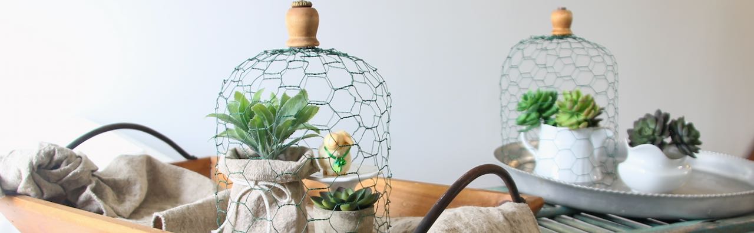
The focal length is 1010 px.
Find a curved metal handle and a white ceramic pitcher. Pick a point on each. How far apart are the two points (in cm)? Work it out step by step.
Curved metal handle: pixel (131, 127), depth ≈ 156.4 cm
White ceramic pitcher: pixel (569, 153), depth ≈ 153.3 cm
Difference across the image ≈ 67.2 cm
Depth difference = 156.4 − 153.3 = 3.1 cm
Total distance = √(difference across the image² + depth difference²) = √(67.2² + 3.1²) = 67.3 cm
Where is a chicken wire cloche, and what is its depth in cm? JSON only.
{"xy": [562, 104], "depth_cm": 155.7}
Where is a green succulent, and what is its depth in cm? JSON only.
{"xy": [268, 121], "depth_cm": 116.4}
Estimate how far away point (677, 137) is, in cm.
144.3
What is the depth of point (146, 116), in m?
1.895
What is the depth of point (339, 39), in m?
2.041
